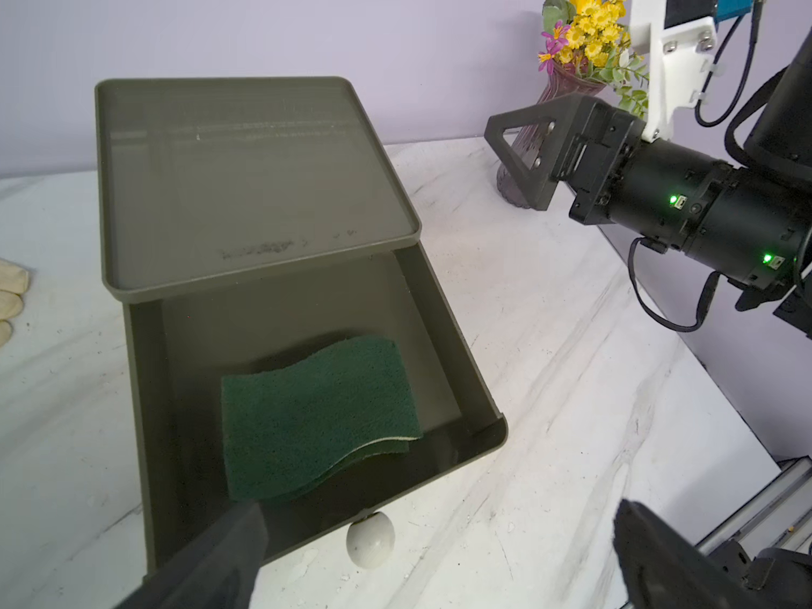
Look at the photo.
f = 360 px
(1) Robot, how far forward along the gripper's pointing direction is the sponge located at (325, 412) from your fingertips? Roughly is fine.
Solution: ~11 centimetres
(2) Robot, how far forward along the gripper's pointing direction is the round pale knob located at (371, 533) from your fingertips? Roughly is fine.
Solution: ~7 centimetres
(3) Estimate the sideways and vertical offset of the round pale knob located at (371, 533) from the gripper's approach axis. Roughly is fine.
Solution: Left: 4 centimetres and down: 11 centimetres
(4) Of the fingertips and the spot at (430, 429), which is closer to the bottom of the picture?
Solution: The fingertips
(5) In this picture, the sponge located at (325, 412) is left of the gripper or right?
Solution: Left
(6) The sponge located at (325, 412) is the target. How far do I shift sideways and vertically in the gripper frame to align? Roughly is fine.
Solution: Left: 7 centimetres and down: 6 centimetres
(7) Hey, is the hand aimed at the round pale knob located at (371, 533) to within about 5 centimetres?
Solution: No
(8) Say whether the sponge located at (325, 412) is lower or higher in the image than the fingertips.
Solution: Higher
